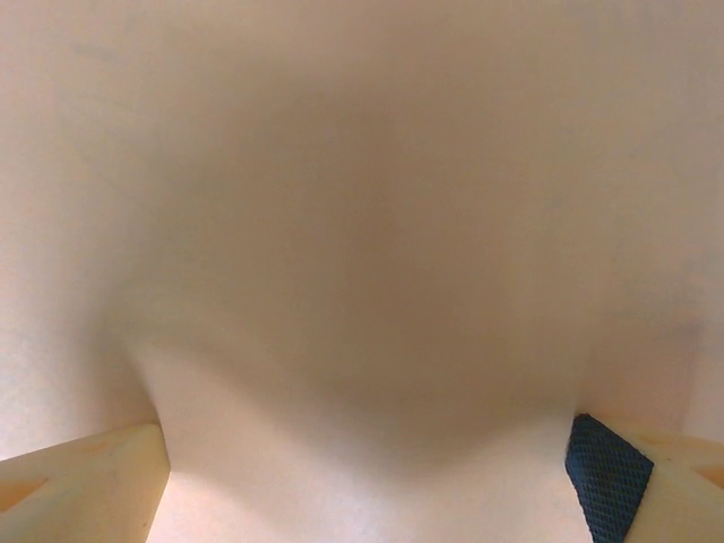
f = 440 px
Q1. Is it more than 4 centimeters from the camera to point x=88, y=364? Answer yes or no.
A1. Yes

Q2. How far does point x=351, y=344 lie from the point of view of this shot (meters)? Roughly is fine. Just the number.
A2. 0.08

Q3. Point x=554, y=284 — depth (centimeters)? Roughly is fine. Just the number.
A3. 8

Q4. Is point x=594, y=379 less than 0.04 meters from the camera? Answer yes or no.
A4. No

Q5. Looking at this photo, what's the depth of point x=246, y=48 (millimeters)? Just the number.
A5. 68

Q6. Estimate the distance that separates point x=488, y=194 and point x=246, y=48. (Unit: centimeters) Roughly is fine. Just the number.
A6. 5

